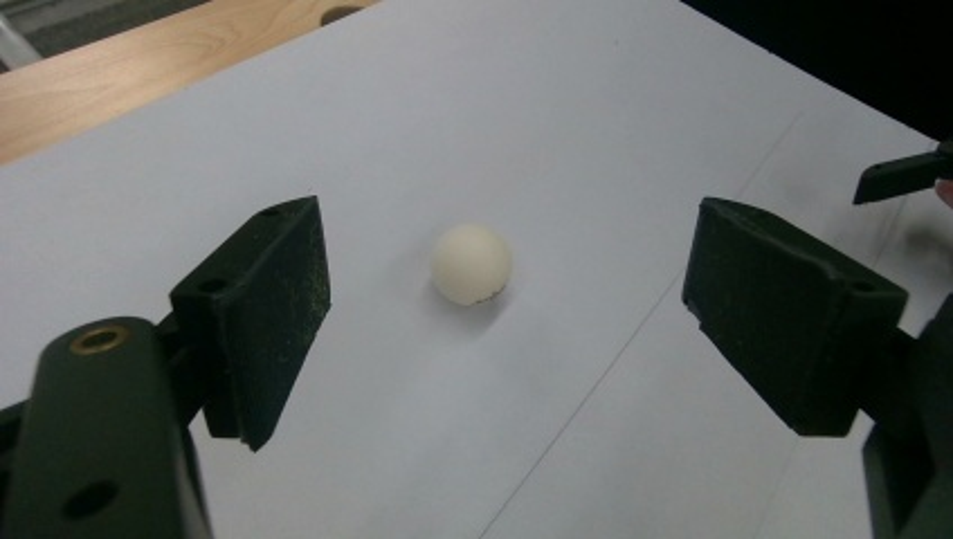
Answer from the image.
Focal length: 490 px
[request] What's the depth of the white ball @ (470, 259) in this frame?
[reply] It's about 8.9 inches away.
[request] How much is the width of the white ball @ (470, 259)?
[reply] Maybe 1.5 inches.
